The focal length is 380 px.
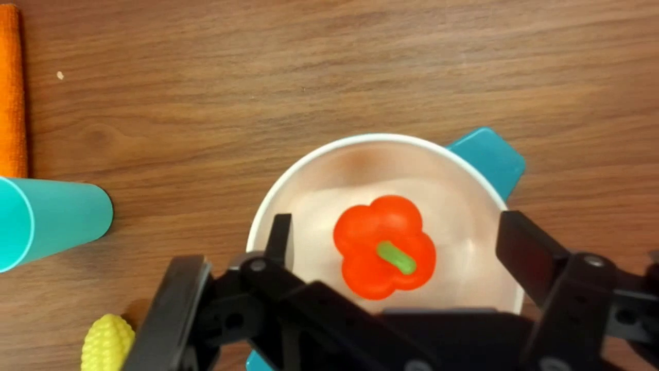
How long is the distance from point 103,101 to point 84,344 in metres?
0.165

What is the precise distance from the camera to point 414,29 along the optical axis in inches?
8.95

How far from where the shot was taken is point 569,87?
0.713 ft

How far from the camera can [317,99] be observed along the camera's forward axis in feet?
0.768

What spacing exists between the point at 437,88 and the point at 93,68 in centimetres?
22.4

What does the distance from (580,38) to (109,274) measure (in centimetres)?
32.6

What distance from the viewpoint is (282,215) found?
15.0 cm

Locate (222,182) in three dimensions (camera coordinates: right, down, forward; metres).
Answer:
(-0.069, -0.003, 0.242)

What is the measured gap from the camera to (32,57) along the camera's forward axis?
0.846 ft

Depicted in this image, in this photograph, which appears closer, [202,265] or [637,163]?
[202,265]

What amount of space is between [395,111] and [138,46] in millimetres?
173

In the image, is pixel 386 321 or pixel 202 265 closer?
pixel 386 321

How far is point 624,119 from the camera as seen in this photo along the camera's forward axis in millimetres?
214

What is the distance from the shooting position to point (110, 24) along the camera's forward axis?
0.251m

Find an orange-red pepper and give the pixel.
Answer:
[360, 245]

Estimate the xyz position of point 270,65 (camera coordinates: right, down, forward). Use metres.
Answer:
(-0.038, -0.076, 0.238)

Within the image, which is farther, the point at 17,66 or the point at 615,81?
the point at 17,66

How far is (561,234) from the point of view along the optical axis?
21.9cm
